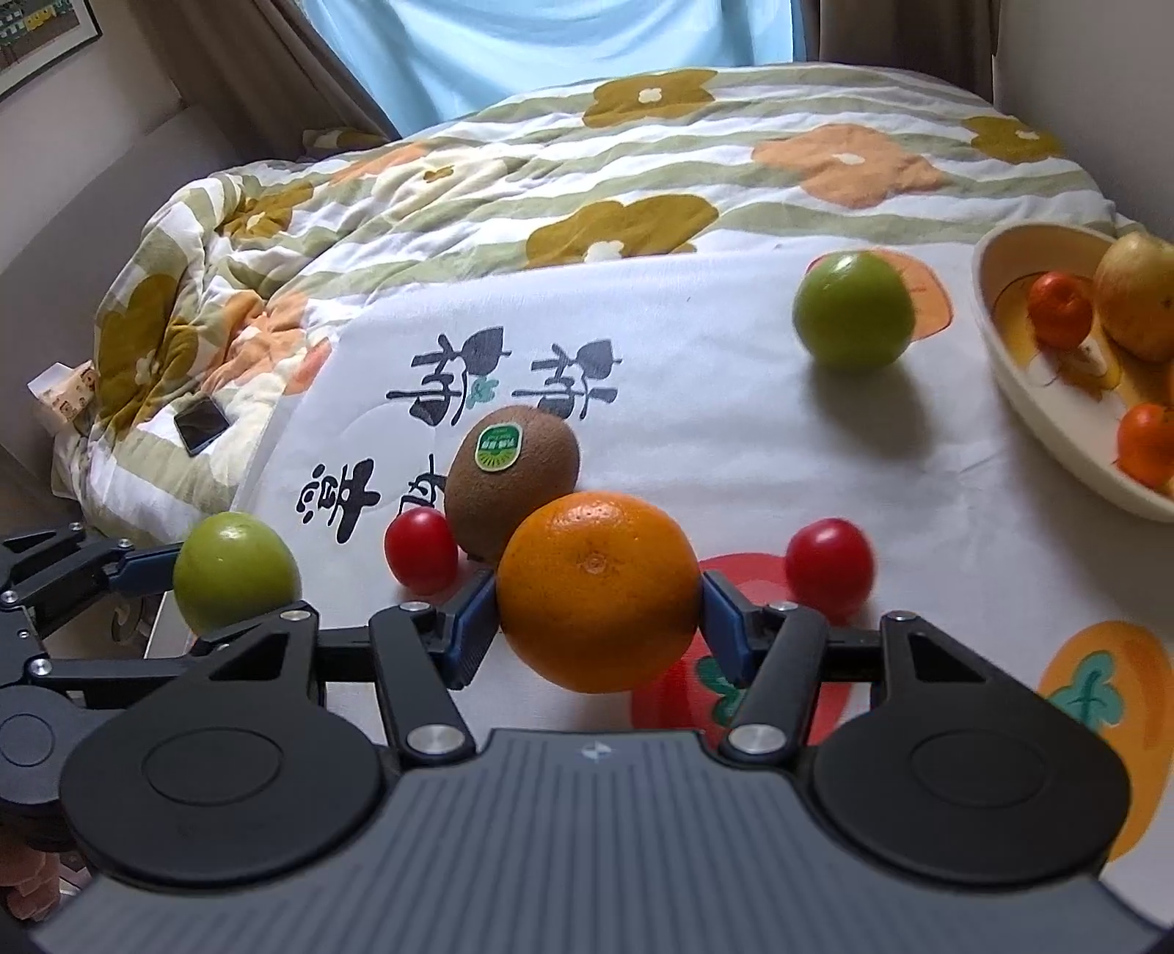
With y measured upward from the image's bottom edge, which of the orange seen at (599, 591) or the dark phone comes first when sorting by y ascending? the orange
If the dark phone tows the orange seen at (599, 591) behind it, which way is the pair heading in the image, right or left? left
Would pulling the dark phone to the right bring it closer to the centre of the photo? yes
